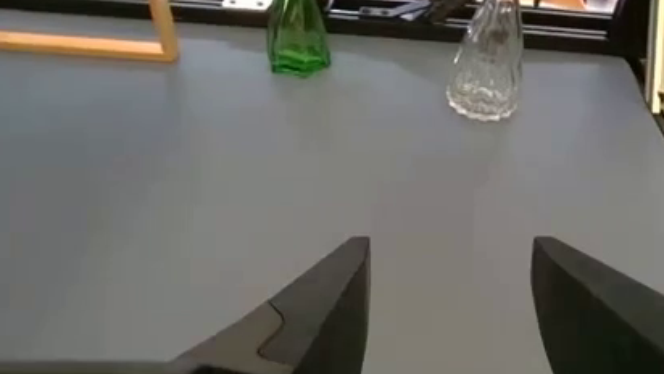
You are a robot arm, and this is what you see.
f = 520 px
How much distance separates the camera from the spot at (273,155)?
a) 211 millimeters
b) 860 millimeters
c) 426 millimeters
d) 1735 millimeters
c

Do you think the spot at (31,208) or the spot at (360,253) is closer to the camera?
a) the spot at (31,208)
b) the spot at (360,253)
b

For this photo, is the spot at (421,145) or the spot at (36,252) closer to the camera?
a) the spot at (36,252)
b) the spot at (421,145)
a

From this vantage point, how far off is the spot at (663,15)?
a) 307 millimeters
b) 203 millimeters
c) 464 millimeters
c

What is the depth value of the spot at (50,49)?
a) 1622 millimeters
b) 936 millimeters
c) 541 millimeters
c

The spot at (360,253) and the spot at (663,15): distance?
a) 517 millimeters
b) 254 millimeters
a

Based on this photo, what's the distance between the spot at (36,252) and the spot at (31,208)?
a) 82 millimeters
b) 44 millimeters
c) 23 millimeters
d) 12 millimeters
b

